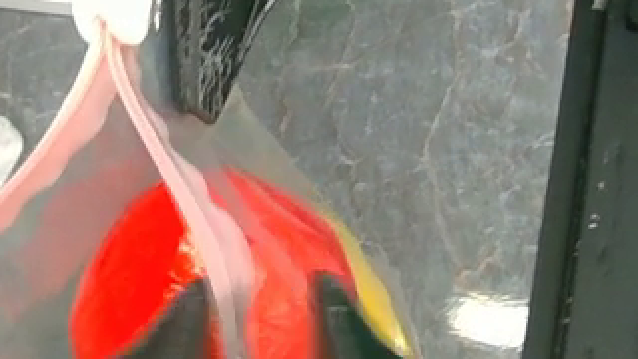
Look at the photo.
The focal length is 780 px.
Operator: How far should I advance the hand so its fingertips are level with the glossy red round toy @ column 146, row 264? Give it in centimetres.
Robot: The axial distance from the jaws to the glossy red round toy @ column 146, row 264 is 2.9 cm.
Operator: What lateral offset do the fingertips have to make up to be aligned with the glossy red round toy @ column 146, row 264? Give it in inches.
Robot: To line the gripper up with the glossy red round toy @ column 146, row 264, it needs to move 1.1 in to the left.
